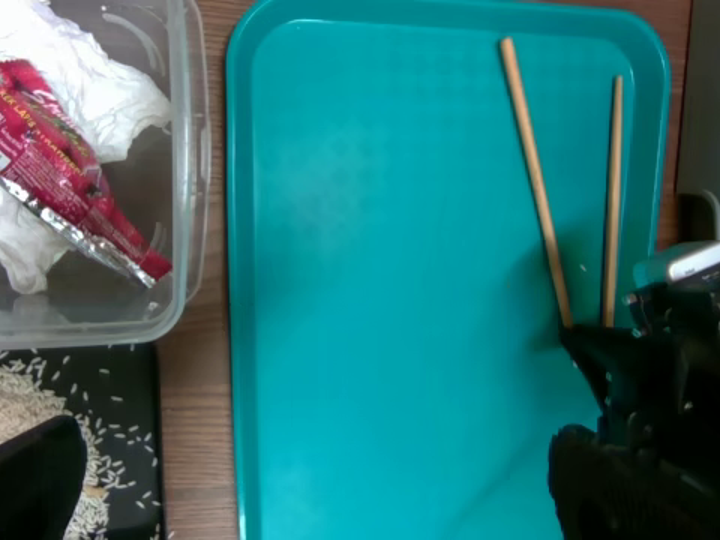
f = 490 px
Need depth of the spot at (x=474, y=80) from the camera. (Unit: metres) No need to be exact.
0.33 metres
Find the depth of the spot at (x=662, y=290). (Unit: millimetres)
259 millimetres
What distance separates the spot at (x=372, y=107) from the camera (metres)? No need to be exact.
0.31 metres
